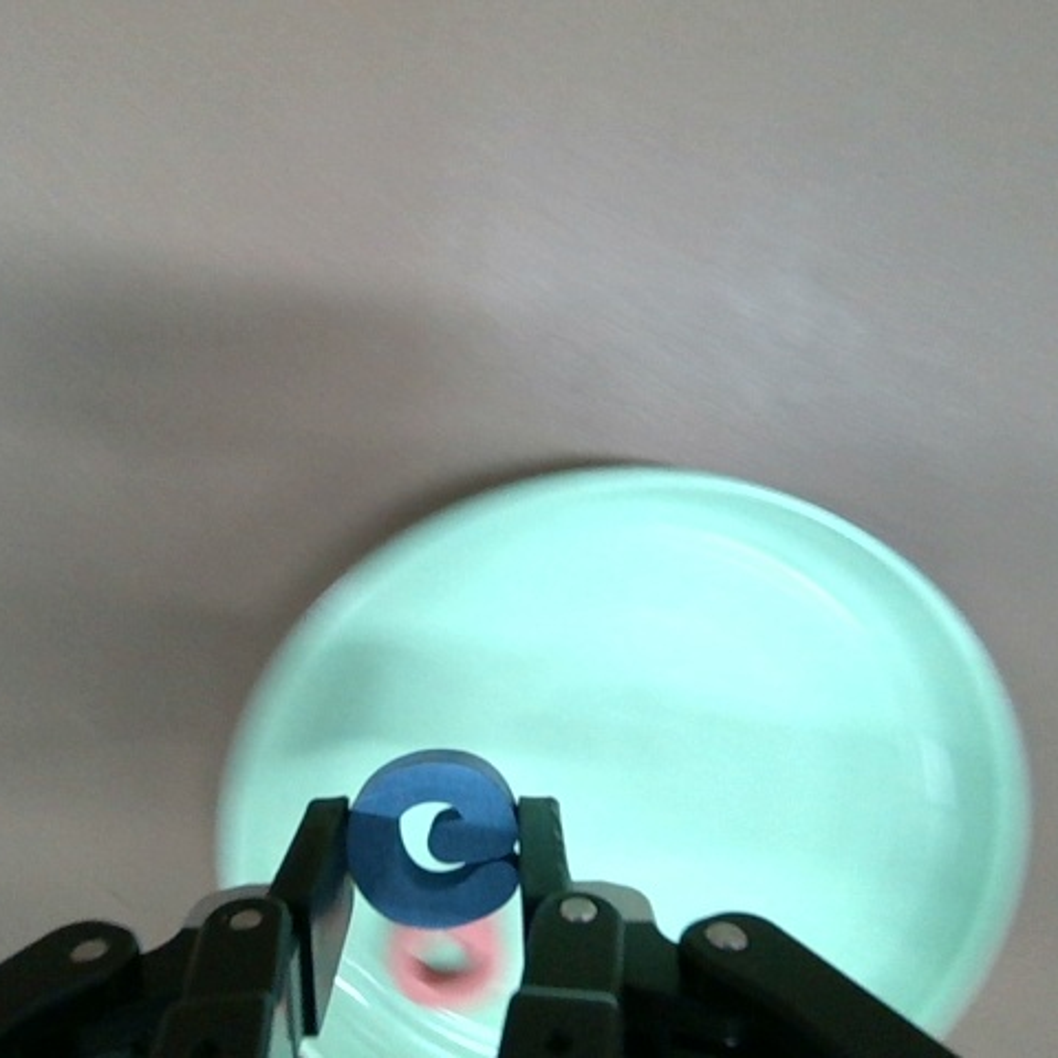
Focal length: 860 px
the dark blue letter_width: 2.9 centimeters
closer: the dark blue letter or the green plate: the dark blue letter
